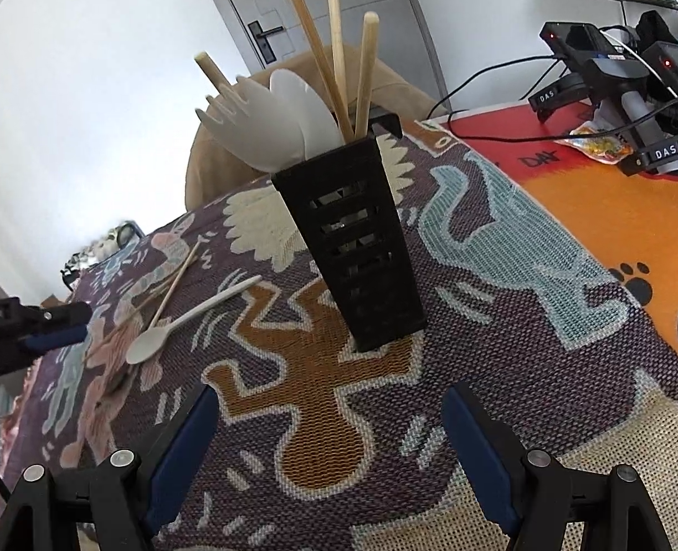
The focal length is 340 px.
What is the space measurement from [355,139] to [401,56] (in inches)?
65.44

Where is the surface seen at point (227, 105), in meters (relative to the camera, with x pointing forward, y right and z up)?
(0.099, -0.036, 0.057)

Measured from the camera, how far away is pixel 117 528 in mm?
43

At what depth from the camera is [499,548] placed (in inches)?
3.78

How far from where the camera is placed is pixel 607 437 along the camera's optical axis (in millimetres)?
108

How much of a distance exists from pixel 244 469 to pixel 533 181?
33.3cm

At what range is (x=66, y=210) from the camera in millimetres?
1608

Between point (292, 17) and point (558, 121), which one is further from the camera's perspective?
point (292, 17)

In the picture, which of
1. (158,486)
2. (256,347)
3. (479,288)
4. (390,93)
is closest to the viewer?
(158,486)

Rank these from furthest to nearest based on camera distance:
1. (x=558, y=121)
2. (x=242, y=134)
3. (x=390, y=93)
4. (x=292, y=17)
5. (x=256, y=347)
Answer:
(x=292, y=17) > (x=390, y=93) > (x=558, y=121) > (x=256, y=347) > (x=242, y=134)

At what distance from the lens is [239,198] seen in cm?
48.2

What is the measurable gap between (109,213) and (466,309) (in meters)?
2.118

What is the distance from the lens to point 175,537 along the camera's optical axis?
140 mm

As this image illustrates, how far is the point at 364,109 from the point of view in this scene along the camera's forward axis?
122mm

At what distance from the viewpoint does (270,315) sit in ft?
0.855

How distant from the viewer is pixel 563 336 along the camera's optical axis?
15.8cm

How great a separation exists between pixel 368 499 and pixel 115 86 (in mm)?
1934

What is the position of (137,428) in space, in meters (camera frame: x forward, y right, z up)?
(0.216, -0.160, -0.119)

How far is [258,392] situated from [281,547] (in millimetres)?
103

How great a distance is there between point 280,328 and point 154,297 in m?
0.207

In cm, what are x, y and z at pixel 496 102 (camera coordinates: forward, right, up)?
(108.1, 59.8, 66.3)

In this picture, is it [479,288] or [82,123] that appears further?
[82,123]

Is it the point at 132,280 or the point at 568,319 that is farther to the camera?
the point at 132,280
